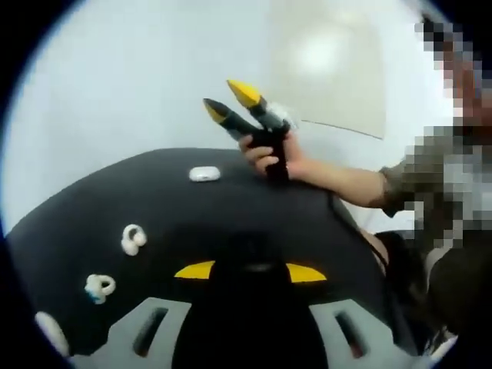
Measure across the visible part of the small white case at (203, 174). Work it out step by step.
Real size ≈ 6.3 cm
Edges: (188, 174), (221, 174)
Apparent size = 221 - 188 = 33 px
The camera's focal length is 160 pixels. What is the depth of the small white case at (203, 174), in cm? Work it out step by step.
Depth = focal length · real size / apparent size = 160 · 6.3 / 33 = 30.5 cm
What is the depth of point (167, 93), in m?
0.597
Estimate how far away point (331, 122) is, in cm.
59.0
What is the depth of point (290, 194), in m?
0.262
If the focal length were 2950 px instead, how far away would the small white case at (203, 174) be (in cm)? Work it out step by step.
Depth = focal length · real size / apparent size = 2950 · 6.3 / 33 = 563.2 cm
